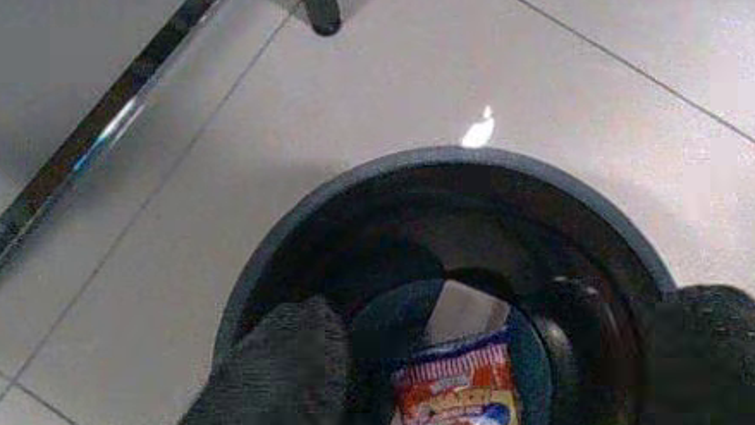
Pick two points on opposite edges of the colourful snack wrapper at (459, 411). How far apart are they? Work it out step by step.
Actual size ≈ 10.2 cm
Edges: (403, 421), (518, 401)
Apparent size = sqrt((518 - 403)^2 + (421 - 401)^2) = 117 px
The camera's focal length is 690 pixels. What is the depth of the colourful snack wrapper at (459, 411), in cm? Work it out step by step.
Distance from the camera = focal length * actual size / apparent size = 690 * 10.2 / 117 = 60.2 cm
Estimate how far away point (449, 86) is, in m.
0.679
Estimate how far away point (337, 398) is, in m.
0.090
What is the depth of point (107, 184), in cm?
64.8
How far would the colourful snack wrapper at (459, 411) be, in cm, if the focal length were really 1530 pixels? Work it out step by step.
Distance from the camera = focal length * actual size / apparent size = 1530 * 10.2 / 117 = 133.4 cm
